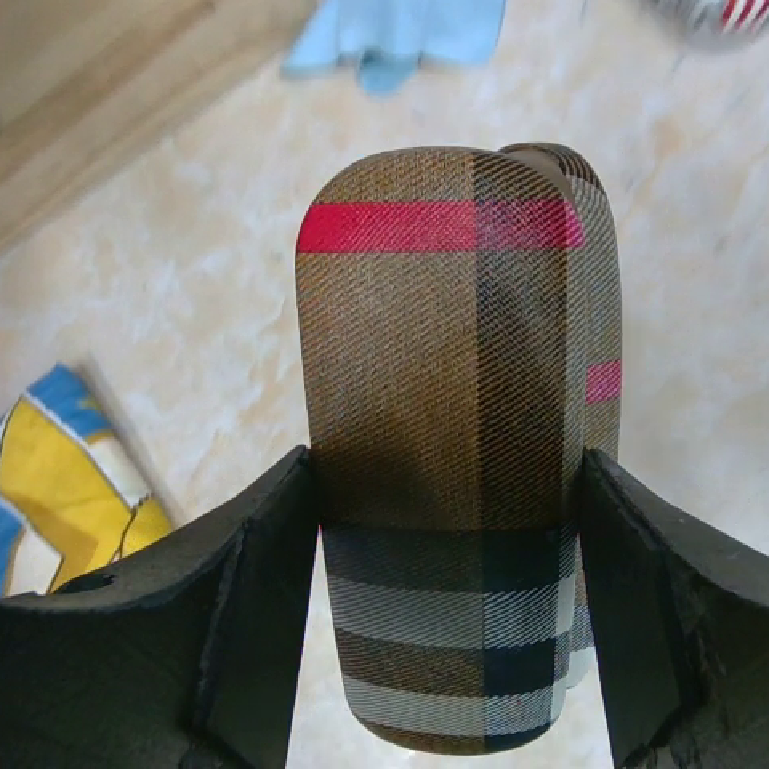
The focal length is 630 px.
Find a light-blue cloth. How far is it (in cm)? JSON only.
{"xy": [378, 36], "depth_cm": 33.0}
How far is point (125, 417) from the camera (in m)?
0.347
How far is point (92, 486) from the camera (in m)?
0.321
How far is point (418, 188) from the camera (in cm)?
11.7
